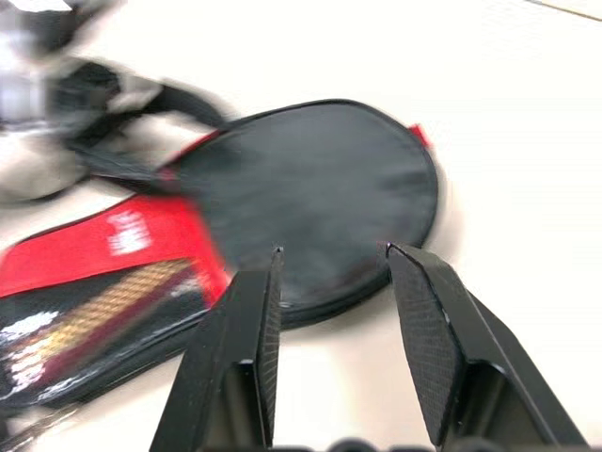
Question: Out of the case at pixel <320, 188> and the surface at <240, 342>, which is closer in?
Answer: the surface at <240, 342>

